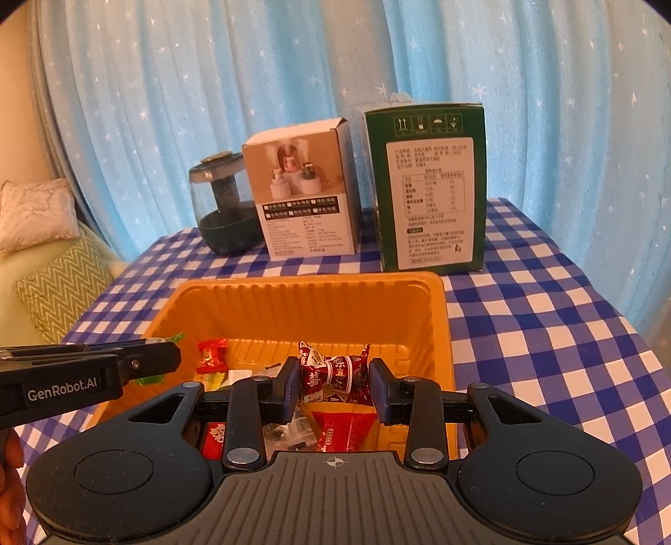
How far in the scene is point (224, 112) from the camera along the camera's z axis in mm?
653

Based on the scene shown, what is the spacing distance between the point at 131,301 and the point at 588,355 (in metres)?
0.629

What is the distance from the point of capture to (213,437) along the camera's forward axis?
20.7 cm

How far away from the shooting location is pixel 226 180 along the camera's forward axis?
1.539 feet

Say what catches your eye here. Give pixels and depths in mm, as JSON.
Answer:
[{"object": "dark red candy", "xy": [334, 375], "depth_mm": 135}]

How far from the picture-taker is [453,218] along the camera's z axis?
1.074ft

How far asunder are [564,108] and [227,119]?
0.767m

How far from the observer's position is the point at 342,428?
0.671 ft

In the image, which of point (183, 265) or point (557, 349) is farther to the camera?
point (183, 265)

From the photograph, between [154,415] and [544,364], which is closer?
[154,415]

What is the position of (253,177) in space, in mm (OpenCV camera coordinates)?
(-112, -156, 406)

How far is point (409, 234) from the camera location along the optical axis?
34.1cm

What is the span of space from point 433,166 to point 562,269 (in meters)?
0.226

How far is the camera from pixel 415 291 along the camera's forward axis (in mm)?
260

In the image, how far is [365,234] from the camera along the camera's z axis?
0.488 meters

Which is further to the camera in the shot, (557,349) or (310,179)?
(310,179)

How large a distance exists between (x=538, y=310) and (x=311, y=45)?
27.48 inches

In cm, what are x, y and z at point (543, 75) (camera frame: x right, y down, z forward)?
(42.6, -43.7, 41.7)
